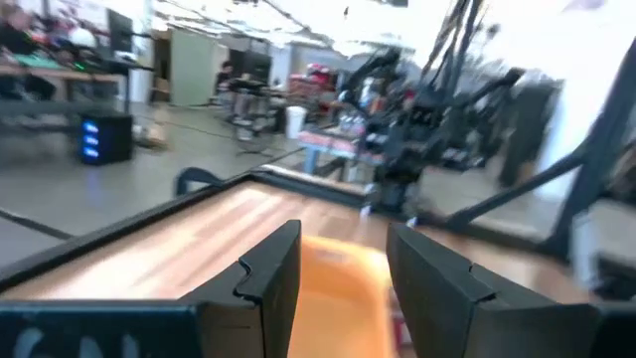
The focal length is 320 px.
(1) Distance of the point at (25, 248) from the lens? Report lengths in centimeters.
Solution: The depth is 171.8 centimeters.
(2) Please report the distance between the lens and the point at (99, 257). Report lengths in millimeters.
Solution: 422 millimeters, roughly.
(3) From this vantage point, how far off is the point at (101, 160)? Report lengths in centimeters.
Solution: It's 314.3 centimeters away.
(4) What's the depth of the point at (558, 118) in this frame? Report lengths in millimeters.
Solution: About 3284 millimeters from the camera.
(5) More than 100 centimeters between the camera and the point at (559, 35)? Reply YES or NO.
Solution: YES
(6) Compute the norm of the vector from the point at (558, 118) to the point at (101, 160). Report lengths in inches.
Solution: Best guess: 182.6 inches.
